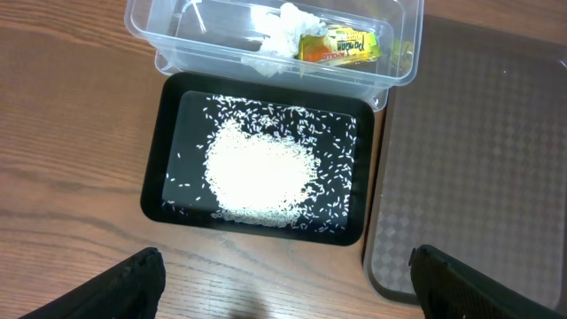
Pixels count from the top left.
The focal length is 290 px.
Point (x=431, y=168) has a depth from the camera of 40.5 cm.
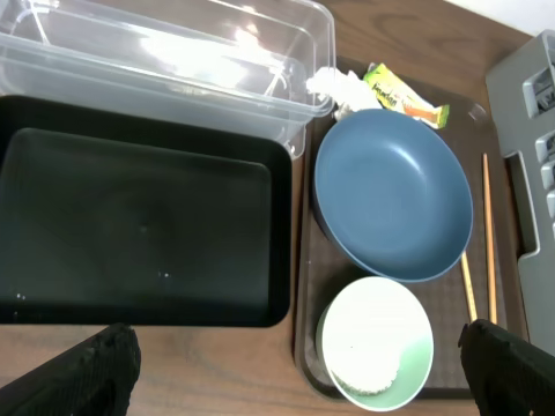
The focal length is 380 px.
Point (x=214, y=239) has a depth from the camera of 38.0 cm.
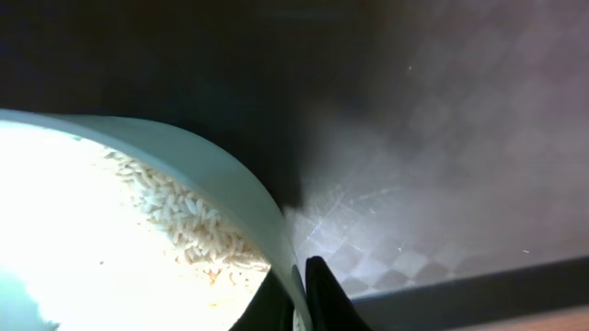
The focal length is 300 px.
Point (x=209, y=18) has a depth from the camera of 8.5 cm.
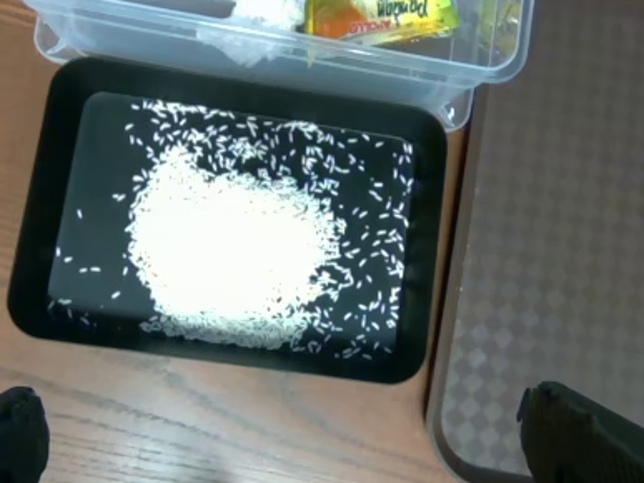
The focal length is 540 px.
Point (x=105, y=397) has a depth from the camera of 36.7 cm.
